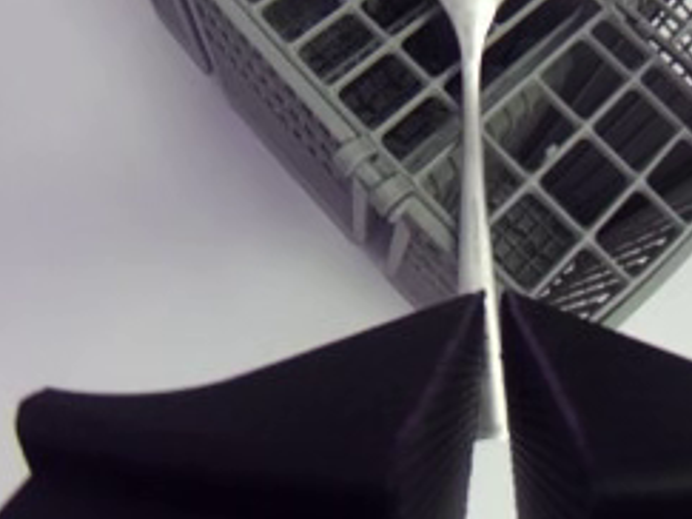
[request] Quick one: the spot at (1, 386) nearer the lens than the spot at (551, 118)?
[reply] No.
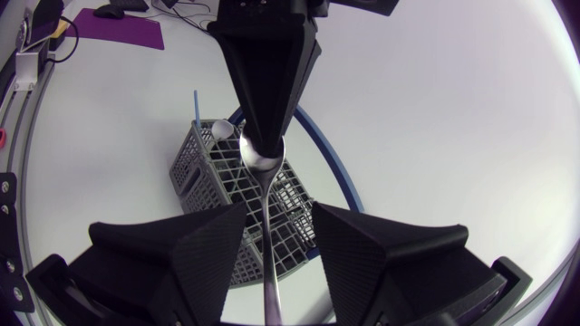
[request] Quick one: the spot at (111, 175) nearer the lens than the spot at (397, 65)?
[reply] Yes.
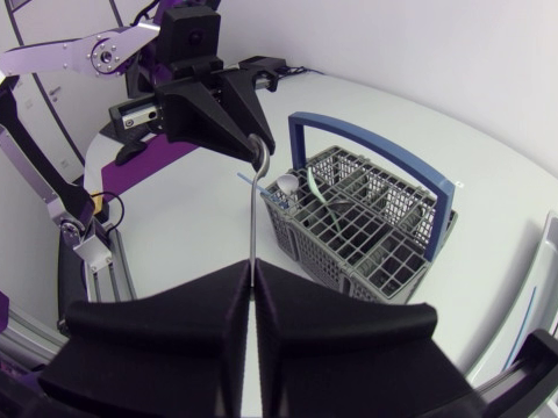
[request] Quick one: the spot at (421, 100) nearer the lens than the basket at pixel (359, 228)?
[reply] No.
